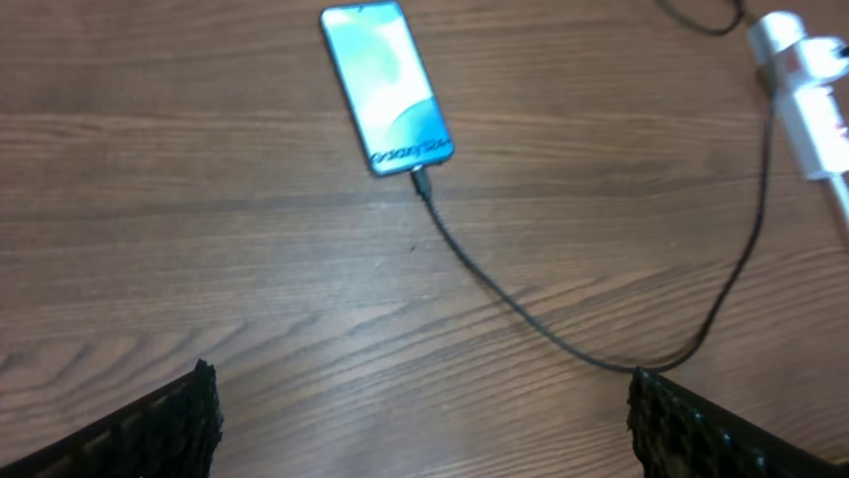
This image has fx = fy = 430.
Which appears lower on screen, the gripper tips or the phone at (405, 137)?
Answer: the gripper tips
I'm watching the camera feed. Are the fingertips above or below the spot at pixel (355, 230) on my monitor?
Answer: below
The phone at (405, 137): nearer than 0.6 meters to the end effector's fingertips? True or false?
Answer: true
